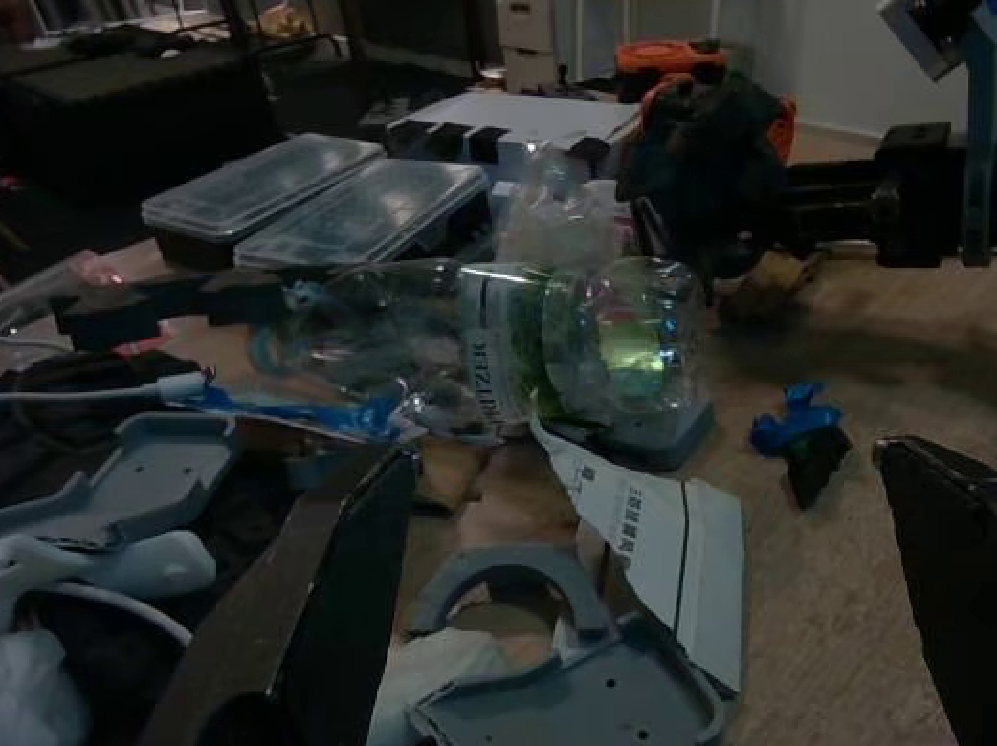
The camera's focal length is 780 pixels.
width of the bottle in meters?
In reality, the bottle is 0.072 meters wide.
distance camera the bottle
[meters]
In camera coordinates, the bottle has a depth of 0.328 meters.
